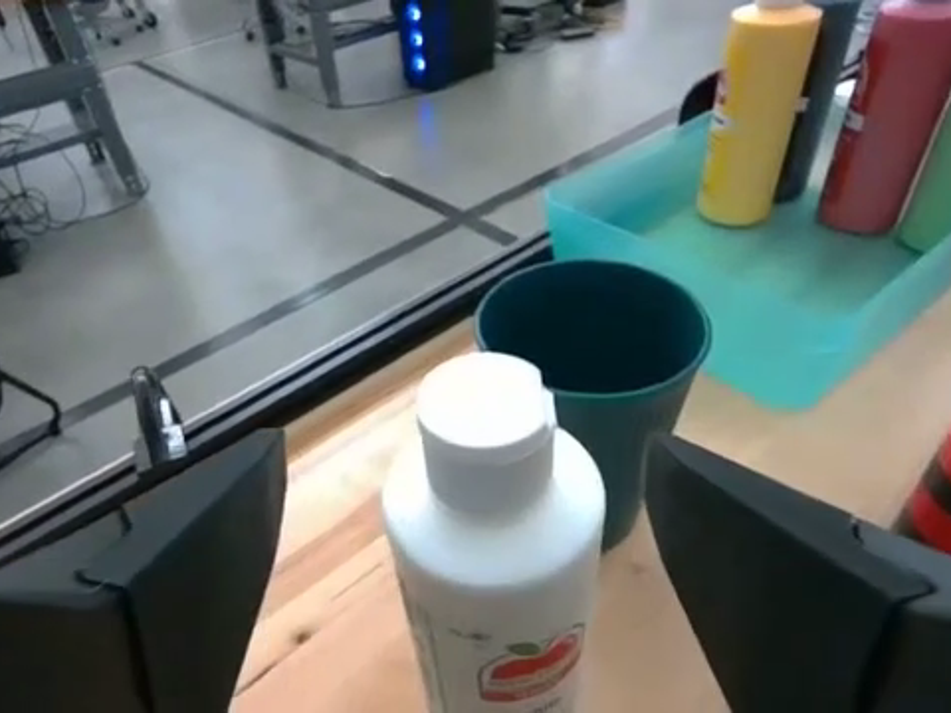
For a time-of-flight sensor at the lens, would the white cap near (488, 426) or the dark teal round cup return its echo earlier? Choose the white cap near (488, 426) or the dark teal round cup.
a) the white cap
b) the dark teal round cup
a
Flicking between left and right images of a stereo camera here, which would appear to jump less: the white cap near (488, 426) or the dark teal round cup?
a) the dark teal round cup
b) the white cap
a
